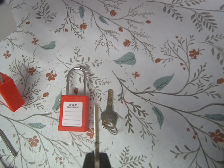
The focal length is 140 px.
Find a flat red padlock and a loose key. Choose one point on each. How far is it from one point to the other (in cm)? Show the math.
Flat red padlock: at (73, 116), depth ≈ 18.7 cm
Loose key: at (109, 109), depth ≈ 20.1 cm
Offset in the image plane ≈ 5.0 cm
Depth offset = 20.1 - 18.7 = 1.4 cm
Total distance = √(offset in the image plane² + depth offset²) = √(5.0² + 1.4²) = 5.2 cm
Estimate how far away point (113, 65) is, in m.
0.215
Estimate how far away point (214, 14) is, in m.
0.209
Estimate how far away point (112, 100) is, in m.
0.204
